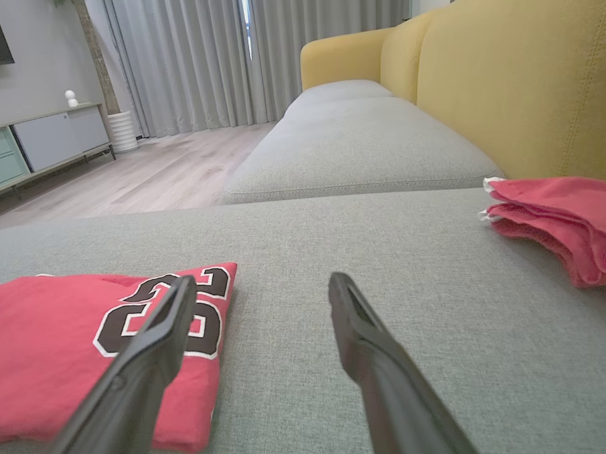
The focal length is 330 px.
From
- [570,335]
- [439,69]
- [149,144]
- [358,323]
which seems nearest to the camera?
[358,323]

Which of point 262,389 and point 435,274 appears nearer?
point 262,389

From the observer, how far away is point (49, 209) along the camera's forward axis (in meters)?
1.800

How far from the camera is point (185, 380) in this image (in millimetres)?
167

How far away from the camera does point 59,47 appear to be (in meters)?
2.701

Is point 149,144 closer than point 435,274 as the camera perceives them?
No

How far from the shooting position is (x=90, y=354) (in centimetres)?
17.3

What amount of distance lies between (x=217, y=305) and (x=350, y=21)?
369.0 cm

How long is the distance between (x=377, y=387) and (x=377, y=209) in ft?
1.119

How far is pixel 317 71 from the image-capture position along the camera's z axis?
2692 millimetres

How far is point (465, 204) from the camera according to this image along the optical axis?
402 mm

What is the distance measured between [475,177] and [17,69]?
3155 mm

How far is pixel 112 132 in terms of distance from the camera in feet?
9.628

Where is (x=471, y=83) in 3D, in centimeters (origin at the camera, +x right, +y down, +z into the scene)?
(40.7, -34.9, 89.2)

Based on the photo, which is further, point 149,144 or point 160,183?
point 149,144

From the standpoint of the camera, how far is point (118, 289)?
9.24 inches

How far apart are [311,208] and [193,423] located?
0.308 m

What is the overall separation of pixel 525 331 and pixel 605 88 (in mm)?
476

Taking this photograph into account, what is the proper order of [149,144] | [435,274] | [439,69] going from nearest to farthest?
[435,274] → [439,69] → [149,144]

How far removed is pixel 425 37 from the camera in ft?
4.772

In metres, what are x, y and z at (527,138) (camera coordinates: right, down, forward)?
(0.385, -0.150, 0.631)

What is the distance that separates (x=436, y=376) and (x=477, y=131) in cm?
78.9

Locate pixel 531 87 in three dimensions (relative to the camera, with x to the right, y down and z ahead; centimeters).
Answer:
(38.3, -23.4, 62.4)
